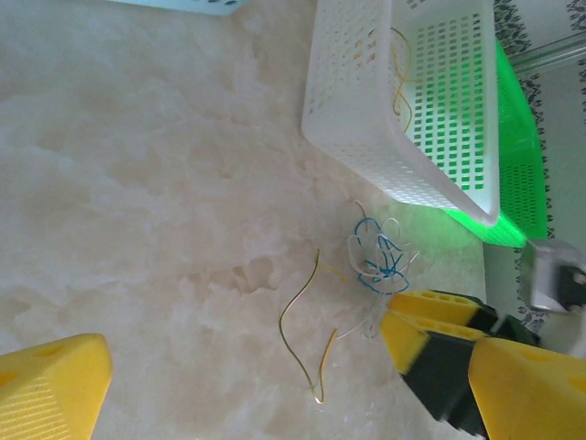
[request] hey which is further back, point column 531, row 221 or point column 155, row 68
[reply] point column 531, row 221
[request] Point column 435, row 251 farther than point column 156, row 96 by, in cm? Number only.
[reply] 29.9
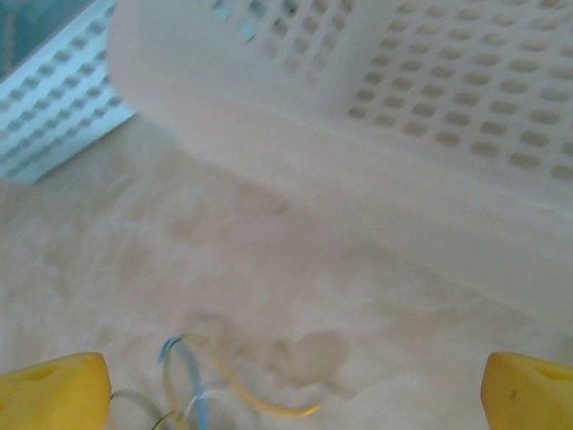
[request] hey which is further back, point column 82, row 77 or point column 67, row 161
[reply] point column 67, row 161
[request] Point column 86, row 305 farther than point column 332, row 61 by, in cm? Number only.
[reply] 7.9
